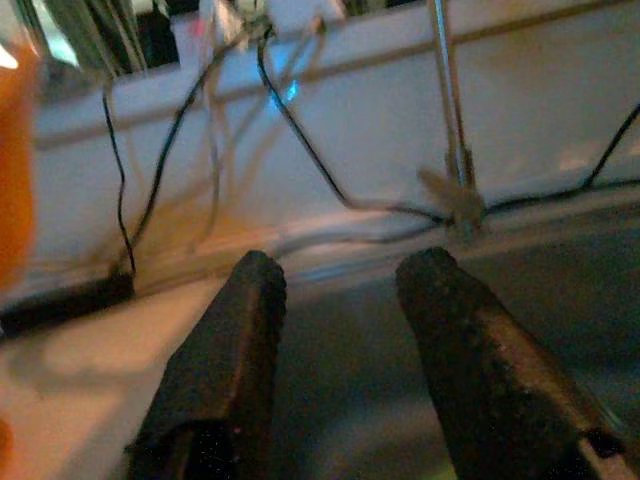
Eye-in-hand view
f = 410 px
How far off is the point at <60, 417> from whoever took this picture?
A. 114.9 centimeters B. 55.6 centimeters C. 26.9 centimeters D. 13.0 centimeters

C

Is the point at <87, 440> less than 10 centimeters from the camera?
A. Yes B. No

B

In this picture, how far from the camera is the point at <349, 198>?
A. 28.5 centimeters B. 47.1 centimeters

B

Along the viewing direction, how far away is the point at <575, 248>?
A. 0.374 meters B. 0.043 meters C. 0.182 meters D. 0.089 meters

A

